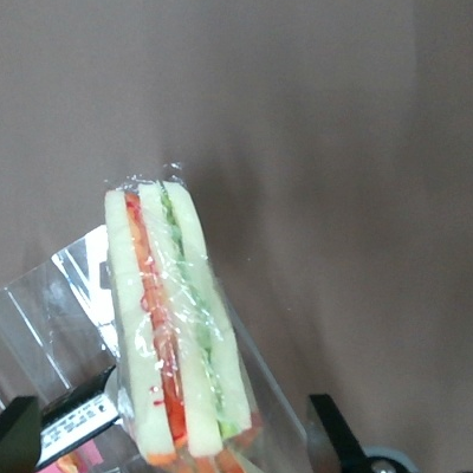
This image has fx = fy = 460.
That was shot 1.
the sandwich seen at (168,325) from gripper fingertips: 49 millimetres.
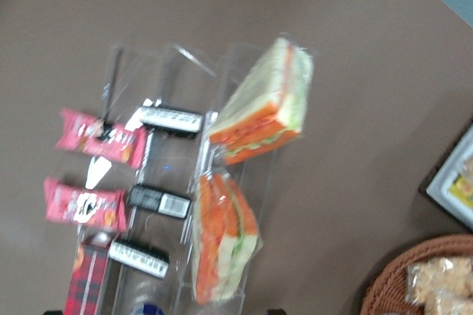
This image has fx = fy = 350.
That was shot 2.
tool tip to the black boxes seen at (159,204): 261 millimetres.
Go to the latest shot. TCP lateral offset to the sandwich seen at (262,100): 72 millimetres to the right.
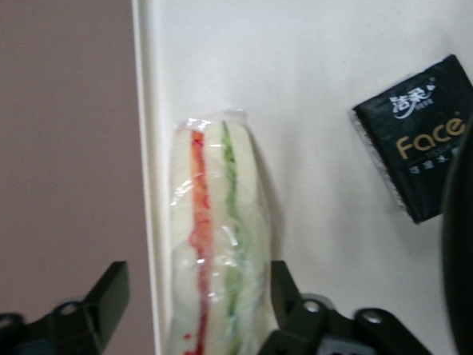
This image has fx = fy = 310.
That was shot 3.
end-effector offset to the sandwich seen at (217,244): 8 millimetres to the right; 12 millimetres up; 4 millimetres forward.
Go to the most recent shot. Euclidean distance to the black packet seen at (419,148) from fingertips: 127 millimetres.
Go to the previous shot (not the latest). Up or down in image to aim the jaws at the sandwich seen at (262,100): Up.
